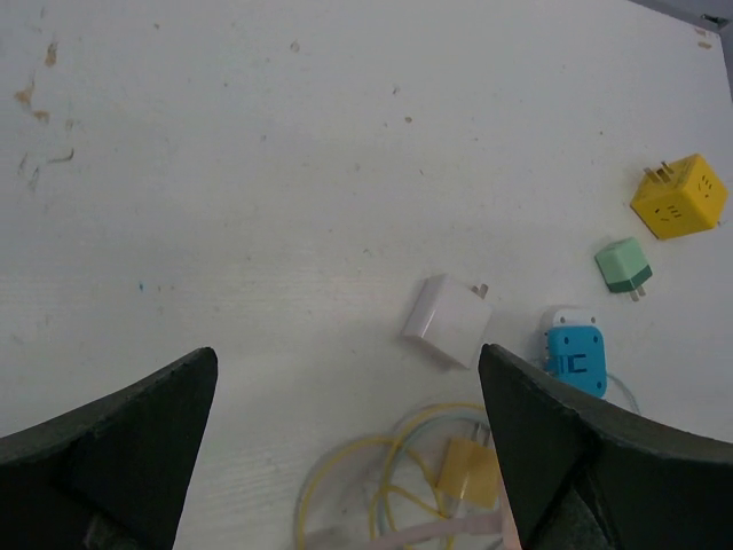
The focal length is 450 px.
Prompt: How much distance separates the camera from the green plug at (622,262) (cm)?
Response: The depth of the green plug at (622,262) is 43.5 cm.

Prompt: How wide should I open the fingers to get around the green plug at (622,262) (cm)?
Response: The width across the green plug at (622,262) works out to 4.6 cm.

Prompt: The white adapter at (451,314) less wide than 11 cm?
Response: yes

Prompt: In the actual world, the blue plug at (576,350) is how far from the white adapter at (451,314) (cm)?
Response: Straight-line distance, the blue plug at (576,350) to the white adapter at (451,314): 12.7 cm.

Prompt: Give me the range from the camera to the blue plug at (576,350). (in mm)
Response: The blue plug at (576,350) appears at a camera distance of 381 mm.

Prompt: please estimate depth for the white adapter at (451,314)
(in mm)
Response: The distance from the camera to the white adapter at (451,314) is 340 mm.

